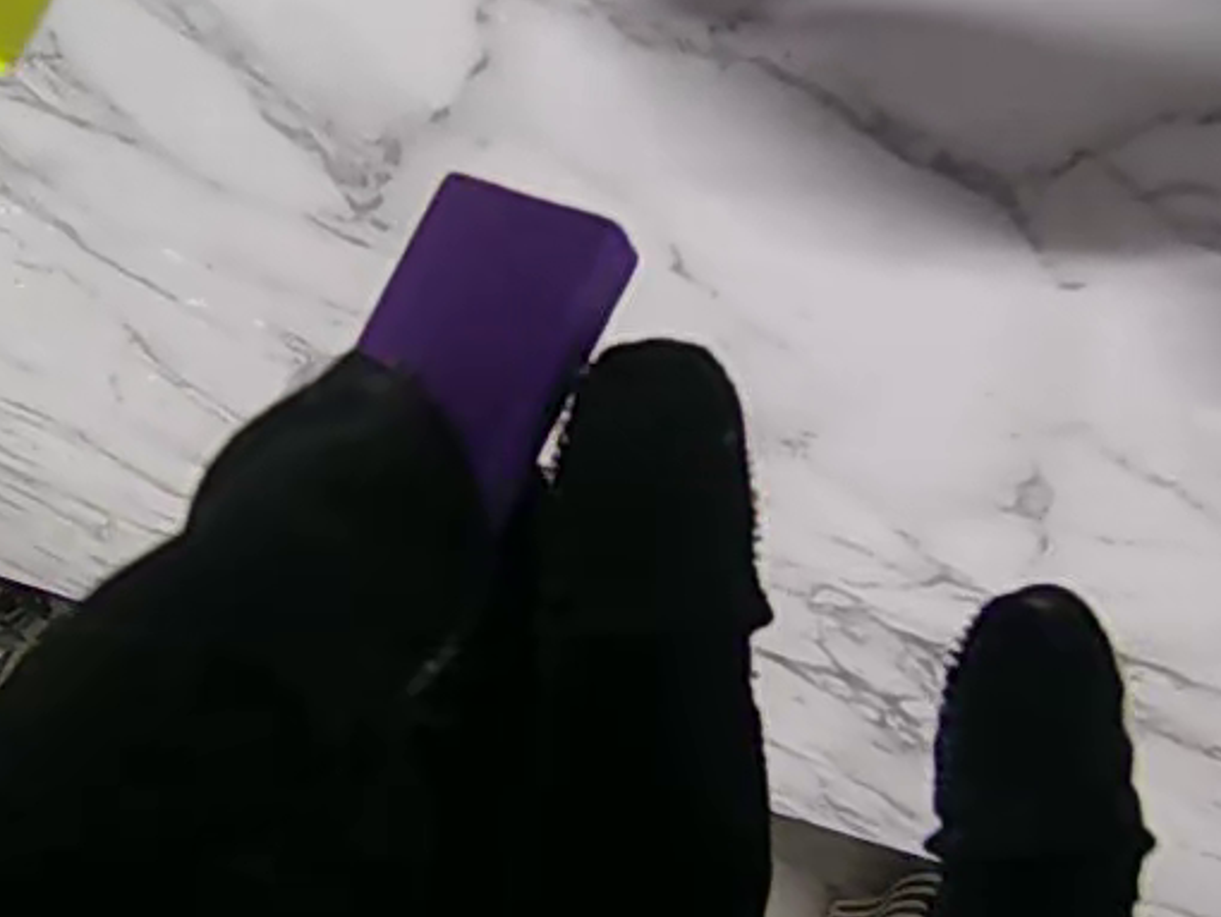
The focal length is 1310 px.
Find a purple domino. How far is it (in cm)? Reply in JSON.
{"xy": [491, 314], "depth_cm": 11.3}
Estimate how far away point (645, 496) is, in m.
0.108
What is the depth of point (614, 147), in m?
0.150
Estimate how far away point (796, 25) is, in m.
0.121
